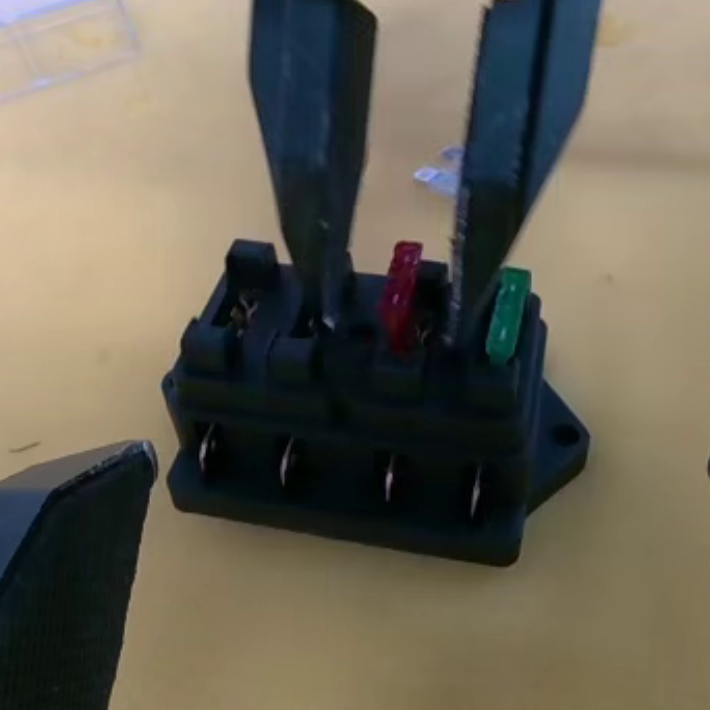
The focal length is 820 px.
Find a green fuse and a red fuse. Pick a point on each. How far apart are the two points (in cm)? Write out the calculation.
Green fuse: at (509, 312), depth ~ 13.2 cm
Red fuse: at (405, 291), depth ~ 13.8 cm
Offset across the image ~ 1.7 cm
Depth offset = 13.8 - 13.2 = 0.6 cm
Total distance = sqrt(offset across the image**2 + depth offset**2) = sqrt(1.7**2 + 0.6**2) = 1.8 cm
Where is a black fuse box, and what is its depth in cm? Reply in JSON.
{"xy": [358, 453], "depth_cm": 14.7}
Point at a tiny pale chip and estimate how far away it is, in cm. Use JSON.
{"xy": [430, 173], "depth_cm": 21.2}
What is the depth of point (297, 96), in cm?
12.4
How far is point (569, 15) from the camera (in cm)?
11.2
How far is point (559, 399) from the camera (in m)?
0.160
